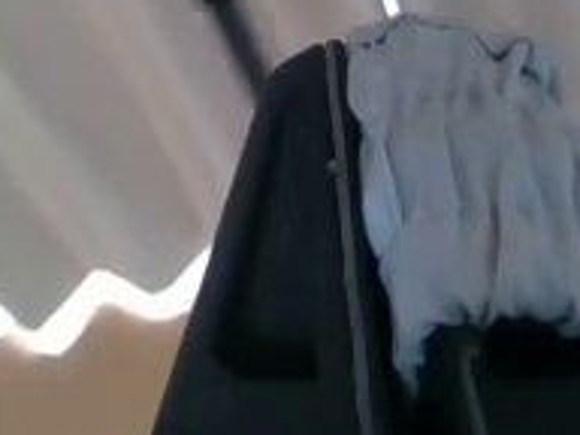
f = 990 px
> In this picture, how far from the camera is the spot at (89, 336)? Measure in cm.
approximately 142.5 cm
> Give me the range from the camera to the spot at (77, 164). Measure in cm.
approximately 115.8 cm
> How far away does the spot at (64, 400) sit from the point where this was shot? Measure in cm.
approximately 138.4 cm
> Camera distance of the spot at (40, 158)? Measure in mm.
approximately 1151 mm
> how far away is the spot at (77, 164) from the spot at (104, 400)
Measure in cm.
approximately 37.1 cm
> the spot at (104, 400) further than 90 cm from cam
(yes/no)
yes
